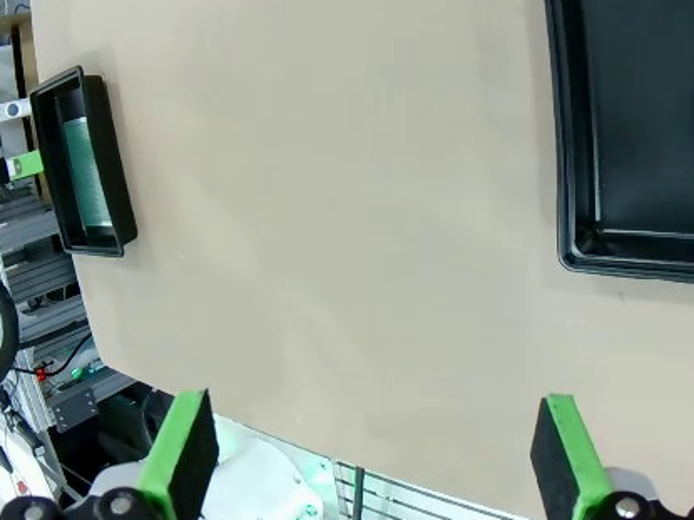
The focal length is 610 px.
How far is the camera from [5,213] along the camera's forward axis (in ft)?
5.277

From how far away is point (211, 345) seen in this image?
21.97 inches

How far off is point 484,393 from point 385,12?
25.2 cm

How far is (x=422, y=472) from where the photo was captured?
0.443 meters

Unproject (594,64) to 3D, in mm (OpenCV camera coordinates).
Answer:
(125, -99, 275)

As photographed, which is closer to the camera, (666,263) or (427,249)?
(666,263)

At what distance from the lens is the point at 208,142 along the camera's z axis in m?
0.471

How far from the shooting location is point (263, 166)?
17.36 inches

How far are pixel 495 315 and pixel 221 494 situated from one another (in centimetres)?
50.9

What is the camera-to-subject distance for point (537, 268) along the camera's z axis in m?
0.334

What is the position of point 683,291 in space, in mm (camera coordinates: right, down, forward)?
(179, 18, 285)

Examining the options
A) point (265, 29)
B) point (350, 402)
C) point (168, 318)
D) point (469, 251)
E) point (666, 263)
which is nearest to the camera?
point (666, 263)

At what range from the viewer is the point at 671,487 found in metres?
0.318

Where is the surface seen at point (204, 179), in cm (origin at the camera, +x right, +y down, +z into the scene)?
(-11.9, -6.6, 48.7)

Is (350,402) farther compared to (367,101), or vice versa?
(350,402)

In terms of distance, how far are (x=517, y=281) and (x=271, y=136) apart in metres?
0.204

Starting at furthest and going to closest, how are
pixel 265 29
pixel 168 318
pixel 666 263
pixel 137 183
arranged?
pixel 168 318 > pixel 137 183 > pixel 265 29 > pixel 666 263

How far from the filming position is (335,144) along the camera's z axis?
395mm

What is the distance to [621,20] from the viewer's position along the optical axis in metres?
0.259

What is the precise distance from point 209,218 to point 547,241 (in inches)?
11.39

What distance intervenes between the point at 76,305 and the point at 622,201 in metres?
1.680

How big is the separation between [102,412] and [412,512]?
2094 millimetres
